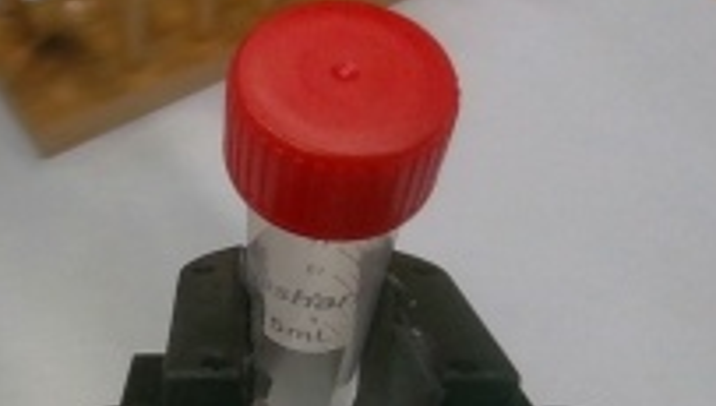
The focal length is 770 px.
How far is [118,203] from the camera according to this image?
0.844ft

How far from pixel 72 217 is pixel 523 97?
0.182 m

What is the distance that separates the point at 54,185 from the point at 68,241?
0.026 meters

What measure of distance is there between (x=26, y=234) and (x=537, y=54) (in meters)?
0.220

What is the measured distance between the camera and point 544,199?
289 mm

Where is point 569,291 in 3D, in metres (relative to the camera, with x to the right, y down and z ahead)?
(0.068, 0.030, 0.264)

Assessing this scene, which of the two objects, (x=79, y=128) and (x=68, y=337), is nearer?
(x=68, y=337)

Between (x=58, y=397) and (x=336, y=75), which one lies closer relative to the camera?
(x=336, y=75)

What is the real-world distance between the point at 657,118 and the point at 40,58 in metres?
0.238

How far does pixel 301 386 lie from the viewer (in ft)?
0.298

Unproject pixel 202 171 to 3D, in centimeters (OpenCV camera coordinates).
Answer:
(-5.6, -1.1, 27.3)

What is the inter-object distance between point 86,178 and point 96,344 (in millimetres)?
68

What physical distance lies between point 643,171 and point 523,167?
0.147 ft

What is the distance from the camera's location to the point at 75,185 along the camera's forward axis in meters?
0.260

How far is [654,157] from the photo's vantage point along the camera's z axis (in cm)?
31.1

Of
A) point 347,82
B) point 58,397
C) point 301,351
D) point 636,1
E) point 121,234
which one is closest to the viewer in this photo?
point 347,82

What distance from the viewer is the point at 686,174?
30.8 cm

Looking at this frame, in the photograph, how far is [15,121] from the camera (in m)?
0.272

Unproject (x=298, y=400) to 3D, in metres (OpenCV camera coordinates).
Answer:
(-0.008, 0.024, 0.093)

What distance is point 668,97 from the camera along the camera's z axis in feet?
1.099

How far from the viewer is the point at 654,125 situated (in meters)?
0.323

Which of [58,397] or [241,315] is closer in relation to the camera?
[241,315]

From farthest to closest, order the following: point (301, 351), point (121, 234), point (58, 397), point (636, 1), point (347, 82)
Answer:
point (636, 1), point (121, 234), point (58, 397), point (301, 351), point (347, 82)
